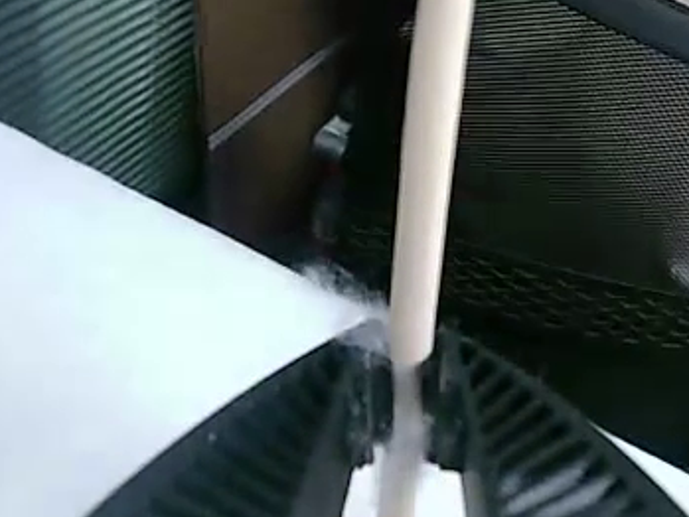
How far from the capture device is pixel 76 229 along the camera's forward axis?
1.591 ft

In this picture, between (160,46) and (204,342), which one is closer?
(204,342)

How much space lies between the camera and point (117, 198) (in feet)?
1.659

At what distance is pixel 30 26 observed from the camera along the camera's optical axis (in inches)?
34.92

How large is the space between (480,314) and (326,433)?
58.4 cm

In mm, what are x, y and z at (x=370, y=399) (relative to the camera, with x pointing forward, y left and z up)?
(127, -4, -20)

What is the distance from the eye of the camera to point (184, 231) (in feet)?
1.620

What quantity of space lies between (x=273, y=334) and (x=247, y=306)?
2.2 cm

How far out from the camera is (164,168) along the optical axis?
1144 millimetres

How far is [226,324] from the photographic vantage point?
0.456 m

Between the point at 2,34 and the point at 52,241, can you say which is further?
the point at 2,34

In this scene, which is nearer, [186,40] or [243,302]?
[243,302]

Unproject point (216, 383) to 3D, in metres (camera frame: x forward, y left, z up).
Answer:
(0.432, 0.059, -0.058)

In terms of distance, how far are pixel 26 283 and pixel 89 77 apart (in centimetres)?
57.3

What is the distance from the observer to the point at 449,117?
12.9 cm

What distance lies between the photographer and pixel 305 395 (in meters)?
0.120

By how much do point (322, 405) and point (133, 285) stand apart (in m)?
0.362
